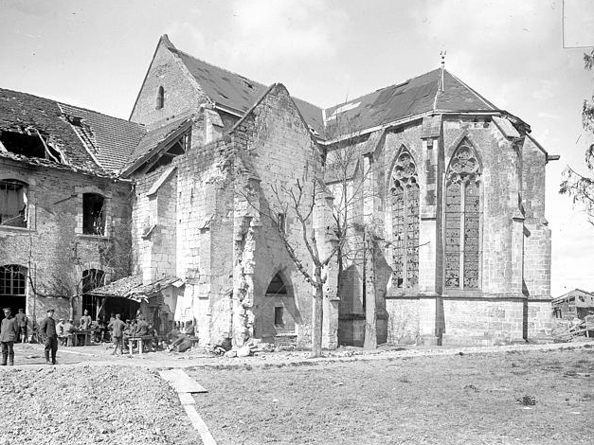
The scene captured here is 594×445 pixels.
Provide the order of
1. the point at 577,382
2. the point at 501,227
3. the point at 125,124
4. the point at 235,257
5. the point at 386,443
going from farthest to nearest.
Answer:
the point at 125,124 > the point at 501,227 > the point at 235,257 > the point at 577,382 > the point at 386,443

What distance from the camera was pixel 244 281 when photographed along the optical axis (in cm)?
1927

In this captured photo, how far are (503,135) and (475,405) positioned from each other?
16023mm

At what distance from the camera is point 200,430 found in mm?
8401

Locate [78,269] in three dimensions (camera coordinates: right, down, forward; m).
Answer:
(-9.00, 1.93, 22.80)

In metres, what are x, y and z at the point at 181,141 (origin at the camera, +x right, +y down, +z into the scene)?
(-4.92, -3.45, 23.53)

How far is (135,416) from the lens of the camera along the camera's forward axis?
882cm

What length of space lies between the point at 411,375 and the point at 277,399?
4.04 m

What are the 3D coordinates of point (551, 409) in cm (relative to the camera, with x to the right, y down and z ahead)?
(440, 323, 966)

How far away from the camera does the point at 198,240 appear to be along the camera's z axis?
68.9 ft

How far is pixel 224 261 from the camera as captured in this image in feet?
63.8

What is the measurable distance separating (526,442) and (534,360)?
8745 millimetres

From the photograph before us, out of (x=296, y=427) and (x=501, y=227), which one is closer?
(x=296, y=427)

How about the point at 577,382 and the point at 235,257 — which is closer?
the point at 577,382

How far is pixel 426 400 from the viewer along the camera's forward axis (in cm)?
1038

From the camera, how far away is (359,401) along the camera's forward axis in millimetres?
10242

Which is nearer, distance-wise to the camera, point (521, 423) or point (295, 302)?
point (521, 423)

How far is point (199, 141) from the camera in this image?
77.1 feet

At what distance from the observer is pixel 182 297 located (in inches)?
812

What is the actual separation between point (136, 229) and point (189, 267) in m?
4.59

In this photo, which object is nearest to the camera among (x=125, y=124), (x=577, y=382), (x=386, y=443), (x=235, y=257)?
(x=386, y=443)

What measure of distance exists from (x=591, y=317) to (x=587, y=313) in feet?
31.2

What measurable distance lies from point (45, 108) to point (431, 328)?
64.6 feet
